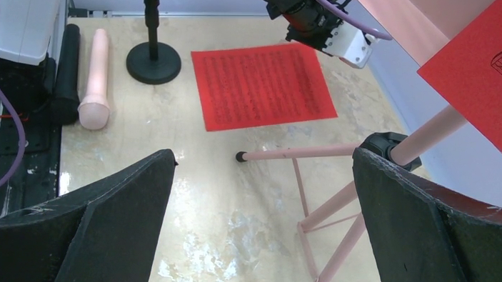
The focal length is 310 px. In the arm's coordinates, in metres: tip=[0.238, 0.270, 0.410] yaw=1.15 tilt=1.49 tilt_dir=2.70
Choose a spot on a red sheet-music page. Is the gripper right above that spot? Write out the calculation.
Red sheet-music page: pixel (493, 72)
Spot straight below the gripper: below the picture
Error right in the picture ≈ 0.102 m
Error up in the picture ≈ 0.037 m
Picture right, in the arm's axes = (cos(yaw), sin(yaw)) = (cos(1.15), sin(1.15)) = (0.408, 0.913)
Picture up, in the arm's axes = (-sin(yaw), cos(yaw)) = (-0.913, 0.408)
Move = error right · picture right + error up · picture up = 0.102 · (0.408, 0.913) + 0.037 · (-0.913, 0.408) = (0.008, 0.108) m
Target = tip + move = (0.238, 0.270) + (0.008, 0.108) = (0.246, 0.378) m
Distance to move = √(0.008² + 0.108²) = 0.108 m
Lined up (within 0.02 m)? 0.108 ≥ 0.02, so no
